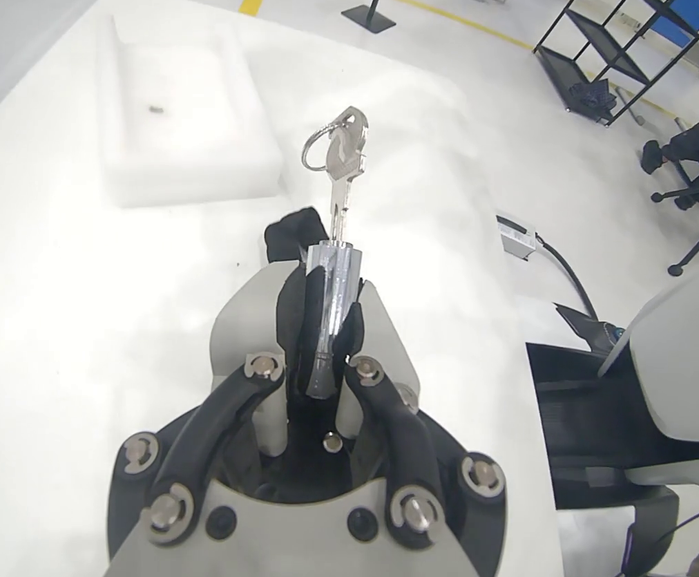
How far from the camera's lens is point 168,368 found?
0.232 meters

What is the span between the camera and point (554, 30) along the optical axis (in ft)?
10.230

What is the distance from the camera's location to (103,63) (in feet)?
0.987

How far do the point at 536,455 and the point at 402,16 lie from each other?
9.285ft

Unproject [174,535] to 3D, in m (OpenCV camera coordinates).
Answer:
(-0.030, 0.043, 0.051)

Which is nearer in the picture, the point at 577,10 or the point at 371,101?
the point at 371,101

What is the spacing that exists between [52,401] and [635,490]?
95.5 cm

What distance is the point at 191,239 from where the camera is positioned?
288 mm

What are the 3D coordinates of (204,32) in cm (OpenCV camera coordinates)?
(-20.6, -37.1, 43.9)

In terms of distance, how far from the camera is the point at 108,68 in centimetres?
29.9

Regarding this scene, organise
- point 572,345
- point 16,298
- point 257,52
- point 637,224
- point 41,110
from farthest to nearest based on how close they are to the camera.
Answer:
point 637,224 → point 572,345 → point 257,52 → point 41,110 → point 16,298

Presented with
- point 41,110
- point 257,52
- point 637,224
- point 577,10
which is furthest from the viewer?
point 577,10

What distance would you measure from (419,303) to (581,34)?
4.315m

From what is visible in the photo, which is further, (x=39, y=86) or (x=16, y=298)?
(x=39, y=86)

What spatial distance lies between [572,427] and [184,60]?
914 millimetres

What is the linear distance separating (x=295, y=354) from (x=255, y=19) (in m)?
0.615

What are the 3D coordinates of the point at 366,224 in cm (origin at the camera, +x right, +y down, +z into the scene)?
(1.8, -7.0, 37.3)

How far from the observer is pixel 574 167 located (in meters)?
2.014

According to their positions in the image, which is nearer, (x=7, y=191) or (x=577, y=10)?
(x=7, y=191)

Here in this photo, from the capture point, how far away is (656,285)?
173.3cm

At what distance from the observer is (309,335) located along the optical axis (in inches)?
4.09

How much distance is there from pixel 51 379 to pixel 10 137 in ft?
0.845

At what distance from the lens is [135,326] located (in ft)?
0.774
